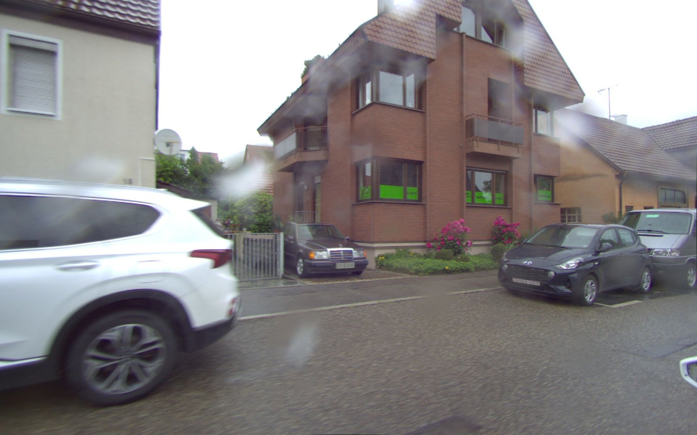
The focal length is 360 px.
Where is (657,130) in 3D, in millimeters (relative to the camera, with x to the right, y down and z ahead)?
(22276, -6249, 25942)

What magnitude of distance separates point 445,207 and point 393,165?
14.2 ft

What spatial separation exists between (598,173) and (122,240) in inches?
842

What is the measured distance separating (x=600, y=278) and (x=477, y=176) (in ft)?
29.5

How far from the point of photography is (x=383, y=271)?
10734mm

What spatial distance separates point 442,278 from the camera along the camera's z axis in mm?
8644

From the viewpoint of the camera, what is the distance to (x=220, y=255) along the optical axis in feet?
11.0

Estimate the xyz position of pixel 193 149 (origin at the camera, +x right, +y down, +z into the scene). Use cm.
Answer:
(-1015, -436, 2304)

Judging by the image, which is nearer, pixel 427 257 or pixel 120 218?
pixel 120 218

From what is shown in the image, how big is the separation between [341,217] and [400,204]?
2.39m

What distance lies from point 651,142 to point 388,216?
963 inches

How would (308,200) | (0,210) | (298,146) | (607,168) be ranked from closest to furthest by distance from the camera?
(0,210) → (298,146) → (308,200) → (607,168)

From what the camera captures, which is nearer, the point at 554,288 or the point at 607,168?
the point at 554,288

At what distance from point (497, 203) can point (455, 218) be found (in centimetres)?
320

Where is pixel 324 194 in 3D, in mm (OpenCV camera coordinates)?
(-1077, -990, 14309)

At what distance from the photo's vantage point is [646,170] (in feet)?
61.1

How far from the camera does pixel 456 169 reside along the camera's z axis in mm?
12859

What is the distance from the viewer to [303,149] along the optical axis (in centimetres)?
1762

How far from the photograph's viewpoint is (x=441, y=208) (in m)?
12.5

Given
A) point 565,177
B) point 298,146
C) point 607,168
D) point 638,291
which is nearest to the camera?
point 638,291

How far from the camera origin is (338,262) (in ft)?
28.9

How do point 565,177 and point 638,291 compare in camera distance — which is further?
point 565,177

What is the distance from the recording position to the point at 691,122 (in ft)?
80.7
